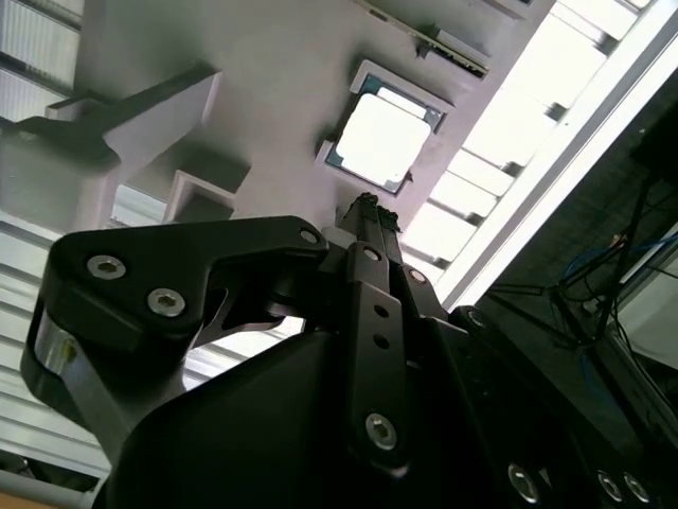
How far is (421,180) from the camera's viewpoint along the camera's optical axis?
26.1cm

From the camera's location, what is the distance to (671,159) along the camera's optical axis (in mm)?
1077

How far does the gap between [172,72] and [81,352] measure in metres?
0.21

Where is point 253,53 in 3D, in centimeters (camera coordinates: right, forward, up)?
(-4.5, 22.8, 10.8)

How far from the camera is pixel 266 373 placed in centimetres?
7.2

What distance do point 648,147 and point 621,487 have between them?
50.37 inches

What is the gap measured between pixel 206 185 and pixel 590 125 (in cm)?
22.5

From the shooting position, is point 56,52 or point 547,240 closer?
point 56,52

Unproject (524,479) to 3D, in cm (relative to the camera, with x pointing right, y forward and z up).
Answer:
(2.9, 6.5, -3.5)

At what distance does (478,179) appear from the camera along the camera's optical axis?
10.52 inches

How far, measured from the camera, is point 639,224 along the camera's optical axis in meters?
1.16

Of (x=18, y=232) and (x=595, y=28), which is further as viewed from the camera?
(x=18, y=232)

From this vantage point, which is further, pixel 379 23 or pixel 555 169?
pixel 555 169

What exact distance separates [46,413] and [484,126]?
46.5 cm

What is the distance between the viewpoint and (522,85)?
0.24 metres

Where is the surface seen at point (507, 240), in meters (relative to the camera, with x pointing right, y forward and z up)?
(0.118, 0.289, 0.008)

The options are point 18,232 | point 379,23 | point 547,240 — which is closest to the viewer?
point 379,23

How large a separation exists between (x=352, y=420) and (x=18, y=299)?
1.238 ft

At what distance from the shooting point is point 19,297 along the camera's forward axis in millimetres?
335

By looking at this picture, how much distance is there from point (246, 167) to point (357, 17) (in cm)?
10.6

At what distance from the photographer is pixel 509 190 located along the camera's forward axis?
0.887ft

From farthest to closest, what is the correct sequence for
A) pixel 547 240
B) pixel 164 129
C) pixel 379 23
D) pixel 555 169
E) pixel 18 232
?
pixel 547 240, pixel 18 232, pixel 555 169, pixel 379 23, pixel 164 129

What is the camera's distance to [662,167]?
1.09 m
